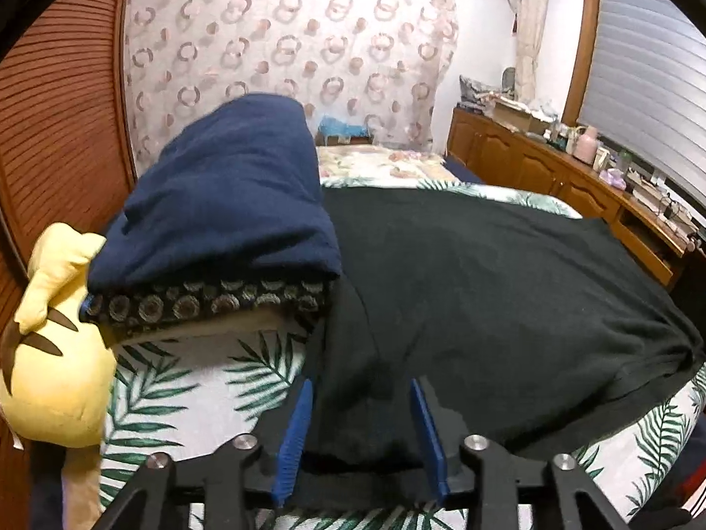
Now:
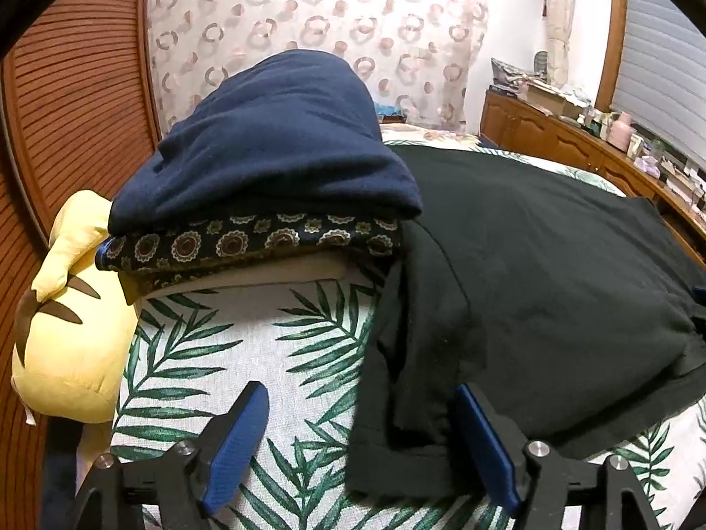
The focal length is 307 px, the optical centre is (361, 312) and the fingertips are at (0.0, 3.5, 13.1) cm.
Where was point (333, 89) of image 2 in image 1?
[279, 149]
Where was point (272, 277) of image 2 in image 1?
[223, 328]
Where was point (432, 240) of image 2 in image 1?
[356, 295]
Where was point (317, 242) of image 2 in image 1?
[254, 305]
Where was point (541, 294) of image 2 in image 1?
[459, 337]
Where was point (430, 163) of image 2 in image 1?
[375, 204]
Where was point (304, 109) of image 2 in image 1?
[248, 176]
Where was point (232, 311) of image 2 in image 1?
[191, 358]
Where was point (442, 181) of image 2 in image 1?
[379, 227]
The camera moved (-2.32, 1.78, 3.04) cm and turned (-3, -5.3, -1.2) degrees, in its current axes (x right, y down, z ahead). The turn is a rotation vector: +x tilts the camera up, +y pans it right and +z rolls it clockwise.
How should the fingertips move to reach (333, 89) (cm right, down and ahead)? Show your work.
Match in image 1: (279, 149)
Lens distortion: too large to triangulate
Estimated depth ≈ 17.7 cm
Right of the camera ≈ -2.0 cm
Down from the camera ≈ -16.0 cm
Offset = (right, down, depth) − fingertips = (-2.0, -16.0, 17.7) − (0.0, 3.5, 13.1) = (-2.0, -19.5, 4.6) cm
If I closed now, would that point be between the fingertips? no
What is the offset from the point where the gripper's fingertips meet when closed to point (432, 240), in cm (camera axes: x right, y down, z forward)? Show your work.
Match in image 1: (356, 295)
Lens distortion: small
With the camera's turn undone = (356, 295) rotated by (3, 5.3, 1.2) degrees = (385, 279)
Shift in x = 385 − 432 = -47 px
Pixels from centre = 385 − 361 = 24 px
Depth = (focal length × move right − pixels from centre × move ahead) / shift = (307 × (-2.32) − 24 × 3.04) / (-47) = (-712.24 − 72.96) / (-47) = -785.2 / (-47) = 16.7 cm
Right of the camera ≈ 4.0 cm
Down from the camera ≈ -4.0 cm
Offset = (right, down, depth) − fingertips = (4.0, -4.0, 16.7) − (0.0, 3.5, 13.1) = (4.0, -7.5, 3.6) cm
If I closed now, would that point be between the fingertips? no
